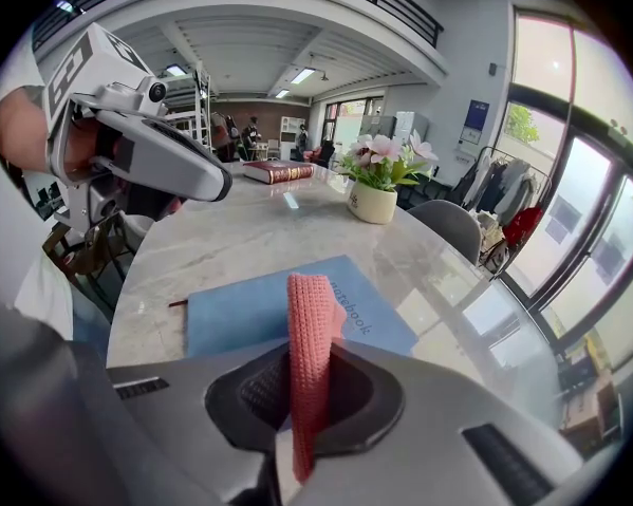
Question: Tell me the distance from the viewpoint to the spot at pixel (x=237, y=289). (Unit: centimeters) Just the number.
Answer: 16.3

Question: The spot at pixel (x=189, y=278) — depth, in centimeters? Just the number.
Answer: 16.9

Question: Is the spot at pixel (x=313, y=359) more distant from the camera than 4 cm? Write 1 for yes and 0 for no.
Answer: 1

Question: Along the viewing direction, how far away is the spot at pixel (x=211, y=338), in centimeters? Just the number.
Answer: 11.6

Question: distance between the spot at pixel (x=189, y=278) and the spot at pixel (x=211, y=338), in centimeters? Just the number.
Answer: 9.7

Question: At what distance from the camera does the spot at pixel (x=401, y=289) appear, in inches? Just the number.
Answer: 8.3

